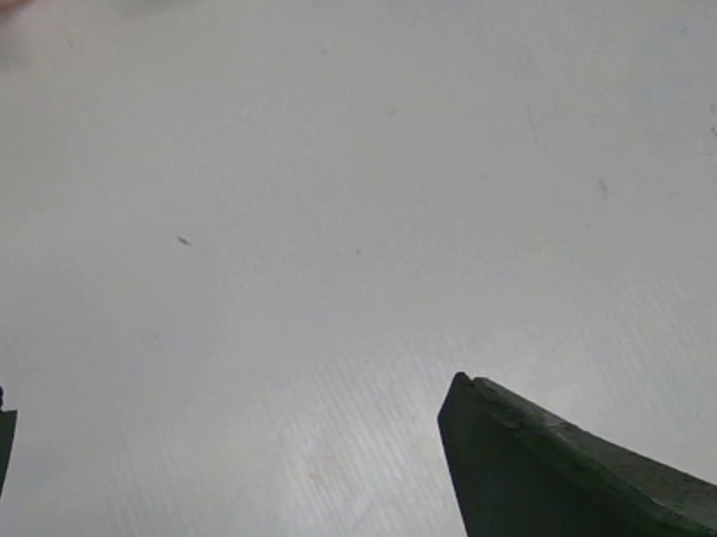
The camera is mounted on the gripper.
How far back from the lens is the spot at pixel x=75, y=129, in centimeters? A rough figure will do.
39cm
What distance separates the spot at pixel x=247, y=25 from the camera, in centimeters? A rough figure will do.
43cm
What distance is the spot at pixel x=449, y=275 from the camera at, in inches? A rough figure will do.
16in
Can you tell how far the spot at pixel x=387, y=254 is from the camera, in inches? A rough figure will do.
16in
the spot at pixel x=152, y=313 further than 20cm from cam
Yes
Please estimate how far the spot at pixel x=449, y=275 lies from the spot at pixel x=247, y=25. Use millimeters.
181mm
